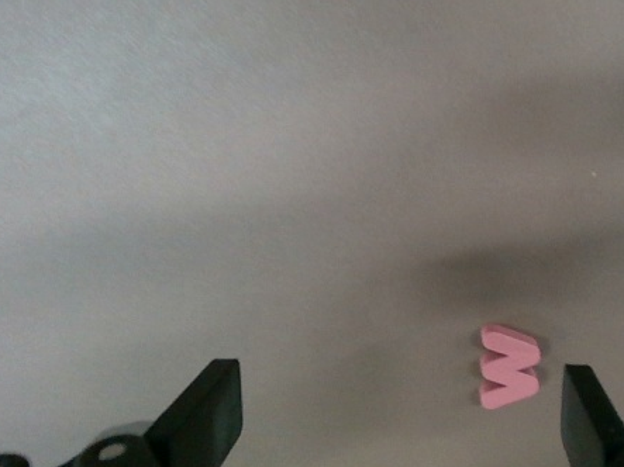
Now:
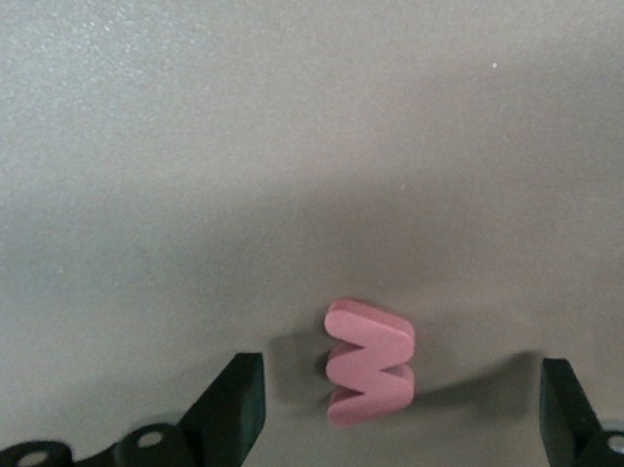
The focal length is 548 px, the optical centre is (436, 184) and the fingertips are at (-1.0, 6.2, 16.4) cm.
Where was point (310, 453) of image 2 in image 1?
[465, 427]
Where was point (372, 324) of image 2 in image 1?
[513, 340]
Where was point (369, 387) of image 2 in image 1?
[510, 382]
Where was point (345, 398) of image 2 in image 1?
[493, 389]
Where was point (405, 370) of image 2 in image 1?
[534, 371]
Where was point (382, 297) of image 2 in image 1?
[518, 322]
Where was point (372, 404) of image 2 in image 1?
[511, 393]
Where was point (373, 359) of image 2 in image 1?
[513, 363]
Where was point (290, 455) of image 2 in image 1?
[452, 428]
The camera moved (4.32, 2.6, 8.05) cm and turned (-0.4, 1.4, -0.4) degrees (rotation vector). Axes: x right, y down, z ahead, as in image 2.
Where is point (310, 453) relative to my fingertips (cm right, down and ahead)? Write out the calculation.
Same point in image 1: (465, 427)
Lens distortion: small
Corrected for the turn = (465, 427) rotated by (0.4, -1.4, 0.4) degrees = (450, 422)
Disparity in x = 450 - 310 = 140 px
Pixels from centre = 450 - 436 = 14 px
Depth = (focal length * move right - pixels from centre * move ahead) / disparity = (548 * 4.32 - 14 * 8.05) / 140 = (2367.36 - 112.7) / 140 = 2254.66 / 140 = 16.1 cm
Right of the camera = (x - centre x) * depth / focal length = (310 - 436) * 16.1 / 548 = -3.7 cm
Down from the camera = (y - centre y) * depth / focal length = (453 - 184) * 16.1 / 548 = 7.9 cm
From the fingertips = (right, down, depth) - fingertips = (-3.7, 7.9, 16.1) - (-1.0, 6.2, 16.4) = (-2.7, 1.7, -0.3) cm
If I closed now, would that point be between the fingertips? maybe
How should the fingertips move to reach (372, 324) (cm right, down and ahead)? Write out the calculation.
Same point in image 1: (513, 340)
Lens distortion: small
Corrected for the turn = (513, 340) rotated by (0.4, -1.4, 0.4) degrees = (498, 336)
Disparity in x = 498 - 372 = 126 px
Pixels from centre = 498 - 436 = 62 px
Depth = (focal length * move right - pixels from centre * move ahead) / disparity = (548 * 4.32 - 62 * 8.05) / 126 = (2367.36 - 499.1) / 126 = 1868.26 / 126 = 14.8 cm
Right of the camera = (x - centre x) * depth / focal length = (372 - 436) * 14.8 / 548 = -1.7 cm
Down from the camera = (y - centre y) * depth / focal length = (324 - 184) * 14.8 / 548 = 3.8 cm
From the fingertips = (right, down, depth) - fingertips = (-1.7, 3.8, 14.8) - (-1.0, 6.2, 16.4) = (-0.7, -2.4, -1.6) cm
If I closed now, would that point be between the fingertips? no
